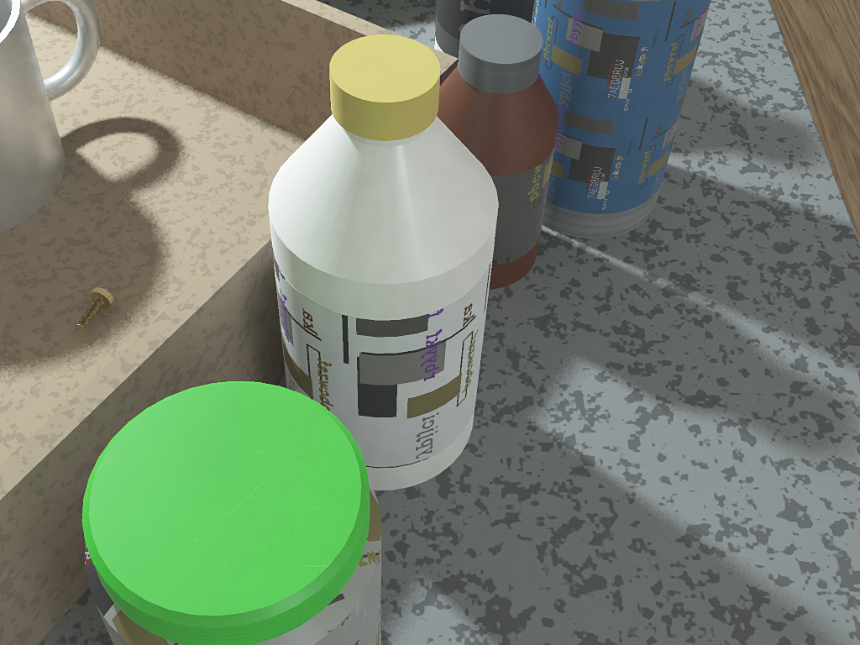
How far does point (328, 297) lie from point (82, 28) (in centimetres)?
24.6

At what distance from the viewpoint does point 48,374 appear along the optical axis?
0.418 meters

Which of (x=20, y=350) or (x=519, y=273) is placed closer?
(x=20, y=350)

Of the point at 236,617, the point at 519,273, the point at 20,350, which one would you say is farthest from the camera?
the point at 519,273

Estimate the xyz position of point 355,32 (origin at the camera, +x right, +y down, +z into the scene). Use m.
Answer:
(-0.031, -0.119, 0.448)

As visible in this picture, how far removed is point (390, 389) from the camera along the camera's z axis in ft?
1.139

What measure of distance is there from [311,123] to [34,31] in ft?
0.551

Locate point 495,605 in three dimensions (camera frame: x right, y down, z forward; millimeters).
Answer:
(22, 95, 367)

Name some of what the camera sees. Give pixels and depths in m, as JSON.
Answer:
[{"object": "bottle", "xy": [385, 263], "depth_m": 0.307}]

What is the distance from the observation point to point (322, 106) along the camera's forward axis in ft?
1.606

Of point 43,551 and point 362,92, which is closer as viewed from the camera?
point 362,92

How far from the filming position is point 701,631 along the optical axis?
36.3 cm

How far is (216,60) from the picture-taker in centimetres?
50.9

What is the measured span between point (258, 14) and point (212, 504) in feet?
0.907

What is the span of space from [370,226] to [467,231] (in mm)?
30

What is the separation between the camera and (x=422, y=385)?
35.0 centimetres

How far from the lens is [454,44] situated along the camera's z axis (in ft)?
1.737

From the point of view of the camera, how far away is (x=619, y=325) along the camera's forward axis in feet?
1.473
